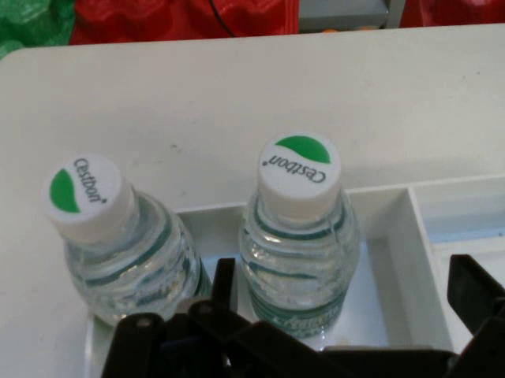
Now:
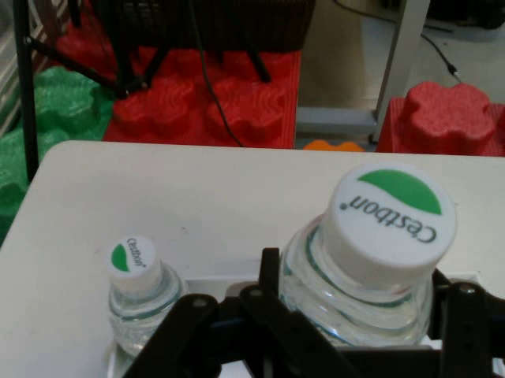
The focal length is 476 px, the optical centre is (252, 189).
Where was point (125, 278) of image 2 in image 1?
[76, 223]
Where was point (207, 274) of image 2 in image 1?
[210, 200]
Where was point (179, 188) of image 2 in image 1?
[164, 96]
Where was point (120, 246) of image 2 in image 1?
[63, 172]
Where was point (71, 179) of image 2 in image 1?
[27, 97]
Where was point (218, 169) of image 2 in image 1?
[210, 68]
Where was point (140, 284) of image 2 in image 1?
[103, 230]
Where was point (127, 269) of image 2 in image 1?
[76, 209]
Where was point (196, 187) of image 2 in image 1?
[185, 92]
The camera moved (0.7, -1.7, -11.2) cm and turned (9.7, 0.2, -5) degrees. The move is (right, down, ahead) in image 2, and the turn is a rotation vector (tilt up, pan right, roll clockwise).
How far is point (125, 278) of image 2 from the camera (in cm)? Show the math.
In image 1: (76, 223)
Lens distortion: small
Corrected for the turn = (76, 223) rotated by (-9.7, -0.2, 5) degrees = (64, 290)
Disparity in x = 64 - 125 = -61 px
Pixels from centre = 64 - 252 = -188 px
Depth = (focal length * move right - pixels from centre * move ahead) / disparity = (476 * 0.7 - (-188) * (-11.2)) / (-61) = (333.2 - 2105.6) / (-61) = -1772.4 / (-61) = 29.1 cm
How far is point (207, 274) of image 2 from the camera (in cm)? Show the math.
In image 1: (210, 200)
Lens distortion: small
Corrected for the turn = (210, 200) rotated by (-9.7, -0.2, 5) degrees = (203, 278)
Disparity in x = 203 - 207 = -4 px, too small to triangulate
Depth ≈ 49.9 cm
